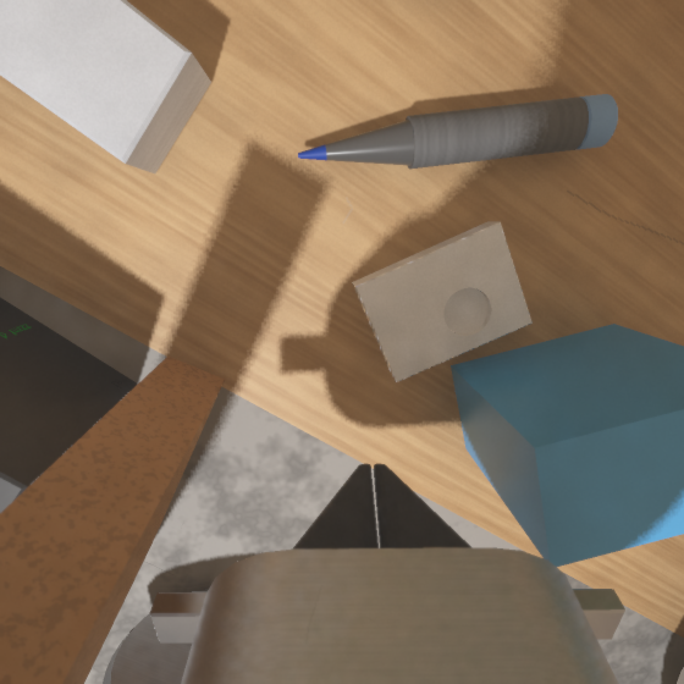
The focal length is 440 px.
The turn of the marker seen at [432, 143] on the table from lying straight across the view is 7°.
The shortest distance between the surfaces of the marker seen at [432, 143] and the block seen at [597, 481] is 7.5 cm.
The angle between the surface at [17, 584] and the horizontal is 90°.
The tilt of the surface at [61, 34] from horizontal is 0°.
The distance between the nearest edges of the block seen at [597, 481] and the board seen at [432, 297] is 0.8 cm.
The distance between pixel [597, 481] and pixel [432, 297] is 8.3 cm.
